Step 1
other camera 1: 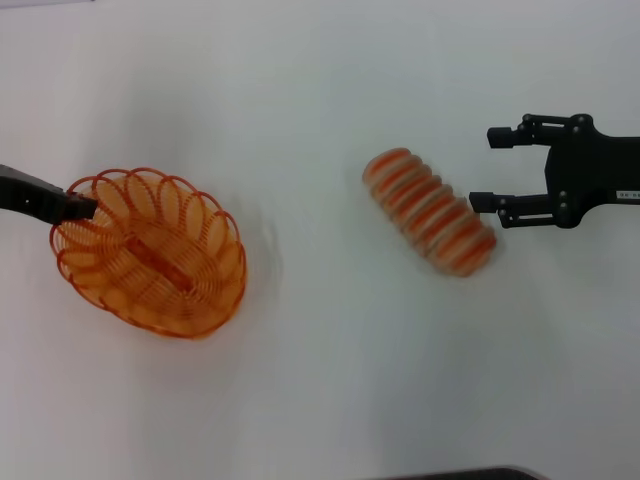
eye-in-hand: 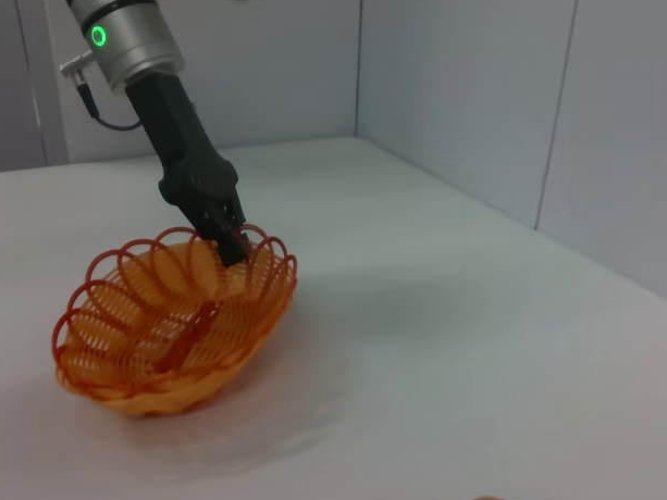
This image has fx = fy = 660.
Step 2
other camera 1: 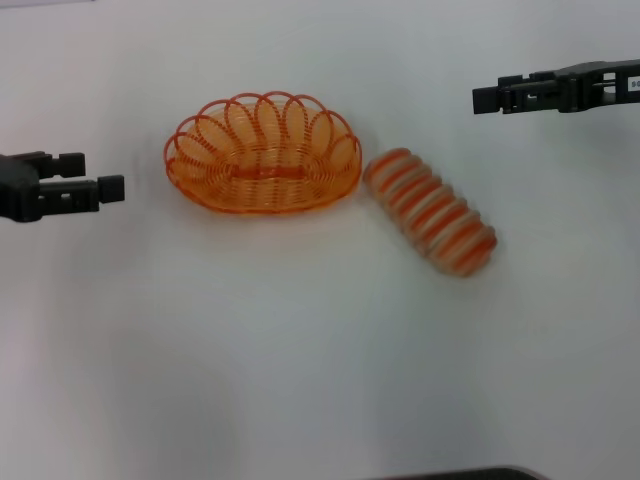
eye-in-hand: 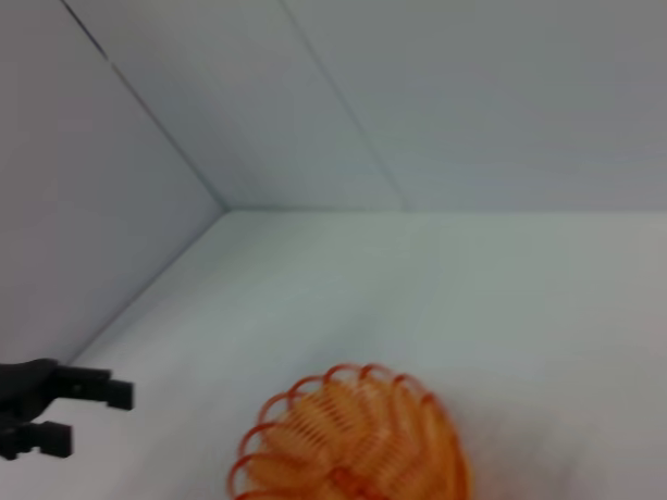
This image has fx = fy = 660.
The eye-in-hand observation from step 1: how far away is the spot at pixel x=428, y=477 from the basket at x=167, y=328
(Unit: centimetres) Best guess: 19 cm.
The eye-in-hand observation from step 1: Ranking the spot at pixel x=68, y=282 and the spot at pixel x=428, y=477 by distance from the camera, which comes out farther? The spot at pixel x=68, y=282 is the more distant one.
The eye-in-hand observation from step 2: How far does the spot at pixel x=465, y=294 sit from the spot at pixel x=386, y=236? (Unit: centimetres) roughly 14 cm
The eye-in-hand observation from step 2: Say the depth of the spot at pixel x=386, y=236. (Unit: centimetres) The depth is 62 cm.
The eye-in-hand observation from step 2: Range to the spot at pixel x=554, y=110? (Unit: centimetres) I'd say 43 cm.
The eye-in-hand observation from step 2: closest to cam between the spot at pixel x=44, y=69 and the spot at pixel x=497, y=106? I'd say the spot at pixel x=497, y=106.
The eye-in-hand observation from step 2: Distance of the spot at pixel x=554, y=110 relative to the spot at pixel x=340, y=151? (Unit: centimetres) Best guess: 24 cm.
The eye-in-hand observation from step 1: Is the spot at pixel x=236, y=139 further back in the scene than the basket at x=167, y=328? Yes.
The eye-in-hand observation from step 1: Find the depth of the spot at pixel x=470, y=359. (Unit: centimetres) 43 cm from the camera.
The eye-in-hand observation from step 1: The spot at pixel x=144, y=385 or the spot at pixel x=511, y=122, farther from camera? Looks like the spot at pixel x=511, y=122.
